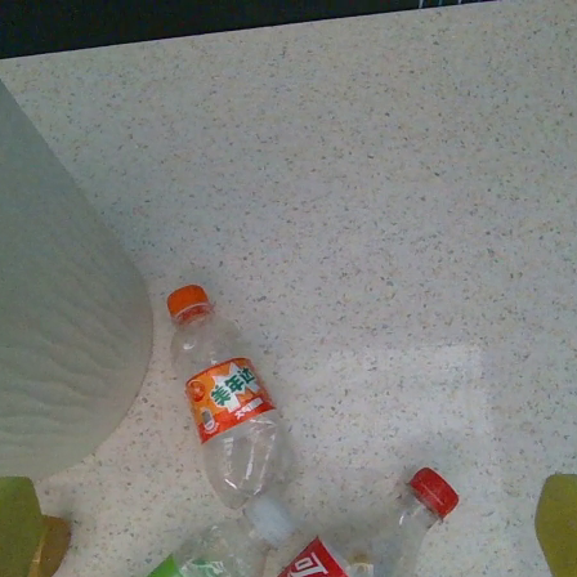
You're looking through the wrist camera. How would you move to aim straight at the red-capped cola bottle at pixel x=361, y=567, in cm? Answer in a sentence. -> In its own frame, the gripper should go toward the red-capped cola bottle at pixel x=361, y=567 by 4.6 centimetres right and 18.8 centimetres down.
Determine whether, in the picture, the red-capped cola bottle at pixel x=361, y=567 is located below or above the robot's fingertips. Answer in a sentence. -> In the picture, the red-capped cola bottle at pixel x=361, y=567 is below the robot's fingertips.
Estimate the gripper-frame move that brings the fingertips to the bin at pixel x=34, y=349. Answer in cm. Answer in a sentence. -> The TCP reaches the bin at pixel x=34, y=349 after a tool-frame translation of 11.5 centimetres left, 4.5 centimetres down and 13.2 centimetres forward.
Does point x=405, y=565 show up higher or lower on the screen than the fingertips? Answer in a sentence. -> In the camera image, point x=405, y=565 appears lower than the fingertips.
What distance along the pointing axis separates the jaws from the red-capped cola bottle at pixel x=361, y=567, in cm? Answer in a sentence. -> The approach-axis offset between the TCP and the red-capped cola bottle at pixel x=361, y=567 is 12.8 centimetres.
